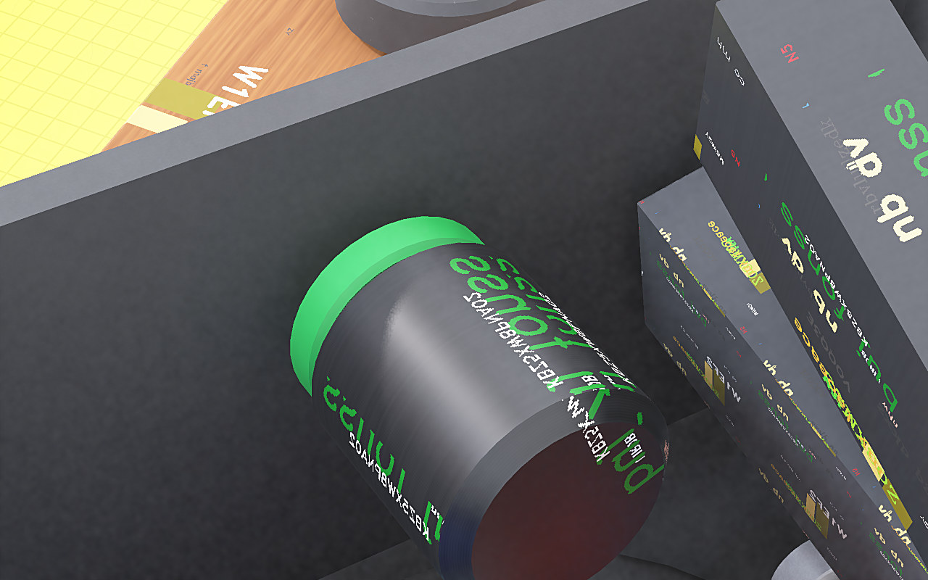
Input: is the surface at (428, 430) more distant from the lens than the surface at (921, 46)
Return a boolean.
Output: false
Input: Quick one: the surface at (605, 326) nearer the lens than the jar @ (477, 406)? Return a boolean.
Output: false
Input: From the camera, how far is the surface at (386, 514) in inches?
Output: I'd say 27.5 inches.
Input: Is the surface at (69, 117) nearer to the camera than the surface at (649, 378), or the other way round?
Output: It's the surface at (649, 378).
